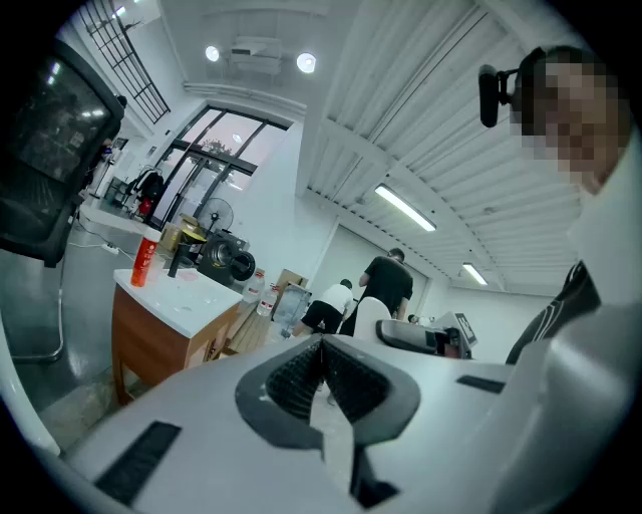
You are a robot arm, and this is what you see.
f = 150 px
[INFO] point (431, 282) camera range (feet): 13.6
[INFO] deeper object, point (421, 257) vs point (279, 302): point (421, 257)
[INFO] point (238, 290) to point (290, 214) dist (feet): 6.4
